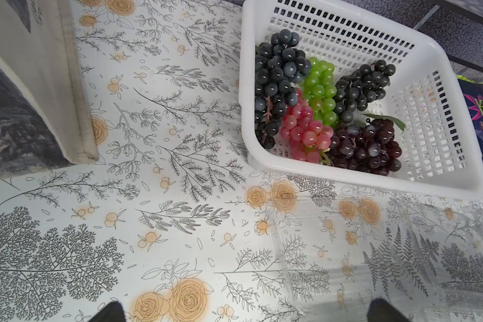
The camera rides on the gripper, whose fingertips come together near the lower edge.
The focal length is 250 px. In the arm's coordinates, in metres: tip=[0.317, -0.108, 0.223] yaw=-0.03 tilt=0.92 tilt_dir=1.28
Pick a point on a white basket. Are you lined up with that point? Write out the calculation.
White basket: pixel (347, 35)
Spot straight below the gripper: (184, 293)
Error right in the image ≈ 0.217 m
Error up in the image ≈ 0.353 m
Image right, in the arm's axes = (cos(yaw), sin(yaw)) = (cos(-0.03), sin(-0.03)) = (1.000, -0.030)
Image up, in the arm's axes = (-sin(yaw), cos(yaw)) = (0.030, 1.000)
Move = error right · image right + error up · image up = 0.217 · (1.000, -0.030) + 0.353 · (0.030, 1.000) = (0.228, 0.346) m
Target = tip + move = (0.317, -0.108) + (0.228, 0.346) = (0.545, 0.238) m
Length of the move = √(0.228² + 0.346²) = 0.414 m
Lined up (within 0.02 m)? 0.414 ≥ 0.02, so no
